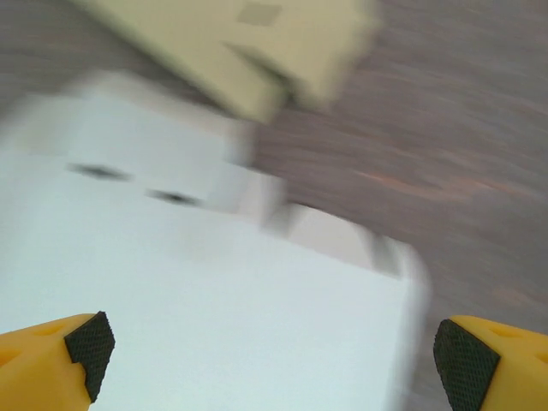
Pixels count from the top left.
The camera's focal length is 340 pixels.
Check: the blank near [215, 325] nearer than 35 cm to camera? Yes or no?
yes
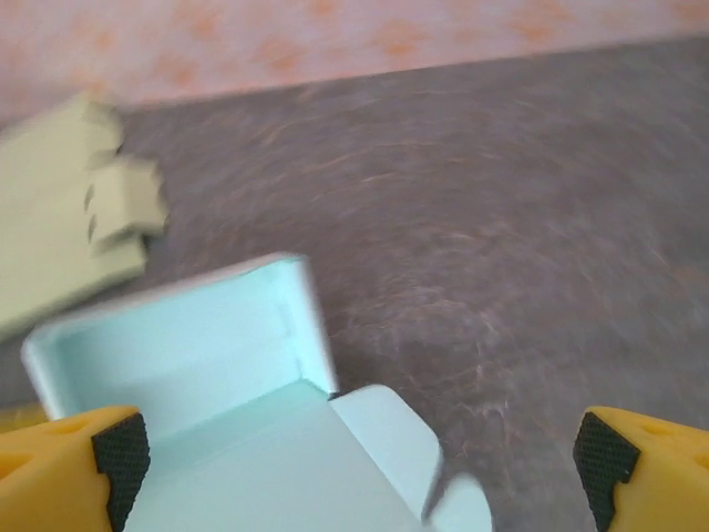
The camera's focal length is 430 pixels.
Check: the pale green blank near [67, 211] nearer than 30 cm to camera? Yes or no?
no
